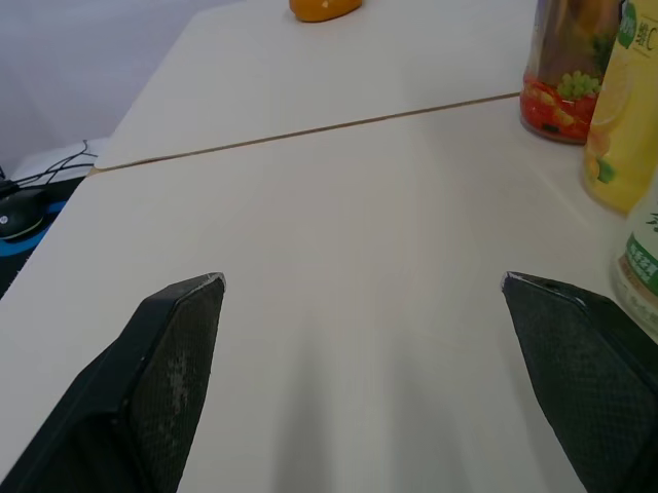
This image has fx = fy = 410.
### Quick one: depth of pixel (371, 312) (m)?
0.161 m.

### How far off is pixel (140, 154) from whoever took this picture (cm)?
29.5 cm.

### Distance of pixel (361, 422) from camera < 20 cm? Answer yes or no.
Yes.

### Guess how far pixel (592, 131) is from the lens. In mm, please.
177 mm.

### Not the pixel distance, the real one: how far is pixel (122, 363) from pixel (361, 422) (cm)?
9.1 cm.

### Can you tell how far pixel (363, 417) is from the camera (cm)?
13.3 cm.

